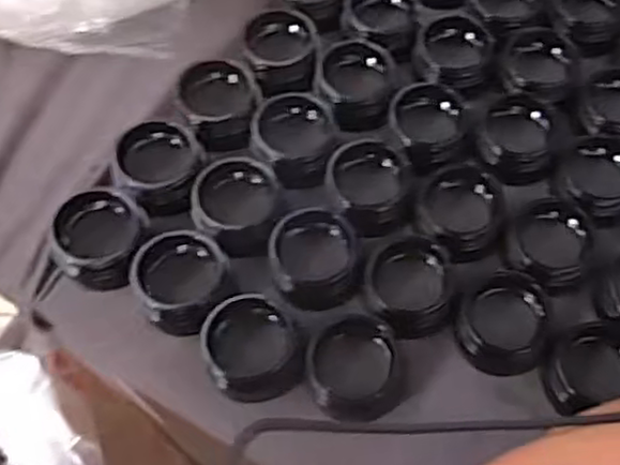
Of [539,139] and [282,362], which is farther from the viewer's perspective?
[539,139]

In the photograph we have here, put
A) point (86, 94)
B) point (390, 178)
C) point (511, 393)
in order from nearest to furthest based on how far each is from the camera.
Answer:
1. point (511, 393)
2. point (390, 178)
3. point (86, 94)

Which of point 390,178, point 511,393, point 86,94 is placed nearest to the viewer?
point 511,393

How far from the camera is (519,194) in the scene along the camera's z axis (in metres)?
0.551

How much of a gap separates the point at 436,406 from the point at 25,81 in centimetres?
40.8

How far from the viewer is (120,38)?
55.5 cm

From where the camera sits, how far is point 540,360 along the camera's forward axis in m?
0.467

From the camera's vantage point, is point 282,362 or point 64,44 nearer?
point 282,362

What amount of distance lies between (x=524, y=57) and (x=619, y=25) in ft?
0.294

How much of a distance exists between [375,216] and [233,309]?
137 millimetres

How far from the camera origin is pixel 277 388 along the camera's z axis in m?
0.489

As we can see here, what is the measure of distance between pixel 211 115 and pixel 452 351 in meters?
0.262

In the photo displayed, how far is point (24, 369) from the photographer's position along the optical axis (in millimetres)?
766

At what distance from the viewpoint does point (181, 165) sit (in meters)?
0.567

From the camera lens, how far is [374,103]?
58.1cm

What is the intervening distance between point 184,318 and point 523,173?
0.274 meters

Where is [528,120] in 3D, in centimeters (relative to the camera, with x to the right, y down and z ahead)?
(17.4, -8.9, 56.6)

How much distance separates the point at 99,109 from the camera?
60.7 cm

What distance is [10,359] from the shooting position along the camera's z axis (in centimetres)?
77.9

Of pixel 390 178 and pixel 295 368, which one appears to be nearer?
pixel 295 368

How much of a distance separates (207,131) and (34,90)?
13.9 cm

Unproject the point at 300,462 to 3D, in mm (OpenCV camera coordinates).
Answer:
(-6, 154, 484)

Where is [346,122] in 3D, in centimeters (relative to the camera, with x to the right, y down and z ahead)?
(3.1, -8.6, 58.4)
